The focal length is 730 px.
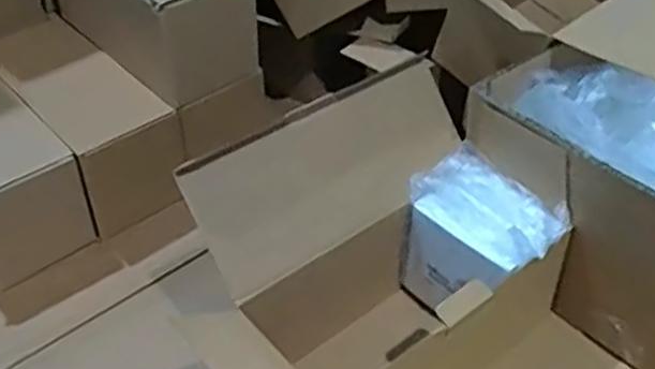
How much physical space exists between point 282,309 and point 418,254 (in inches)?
4.61

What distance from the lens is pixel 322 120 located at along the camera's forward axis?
0.49 metres

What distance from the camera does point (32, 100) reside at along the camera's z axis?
2.069 ft

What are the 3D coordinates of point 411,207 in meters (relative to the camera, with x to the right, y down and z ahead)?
(0.060, 0.016, 0.522)

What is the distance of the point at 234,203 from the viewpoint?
452mm

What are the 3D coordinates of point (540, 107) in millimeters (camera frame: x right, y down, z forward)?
(143, -52, 488)

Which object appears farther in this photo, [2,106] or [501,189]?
[2,106]

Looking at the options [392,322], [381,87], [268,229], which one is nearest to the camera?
[268,229]

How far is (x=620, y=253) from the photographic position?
1.580ft

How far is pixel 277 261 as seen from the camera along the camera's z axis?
1.521 feet

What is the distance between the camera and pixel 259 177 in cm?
46.1

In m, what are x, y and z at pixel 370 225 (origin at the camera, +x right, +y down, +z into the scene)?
(0.029, 0.028, 0.501)

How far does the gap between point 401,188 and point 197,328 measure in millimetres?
172

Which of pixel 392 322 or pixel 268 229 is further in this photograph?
pixel 392 322

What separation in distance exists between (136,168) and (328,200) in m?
0.20

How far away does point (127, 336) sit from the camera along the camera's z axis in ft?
1.79

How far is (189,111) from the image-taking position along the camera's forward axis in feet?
1.99

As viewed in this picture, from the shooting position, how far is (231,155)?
0.45 m

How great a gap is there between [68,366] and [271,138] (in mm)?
229

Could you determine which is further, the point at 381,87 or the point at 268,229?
the point at 381,87

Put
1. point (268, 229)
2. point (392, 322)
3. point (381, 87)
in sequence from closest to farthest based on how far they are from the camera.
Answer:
point (268, 229)
point (381, 87)
point (392, 322)

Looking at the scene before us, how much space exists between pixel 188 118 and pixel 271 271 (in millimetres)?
201

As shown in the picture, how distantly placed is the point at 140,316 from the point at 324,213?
177mm
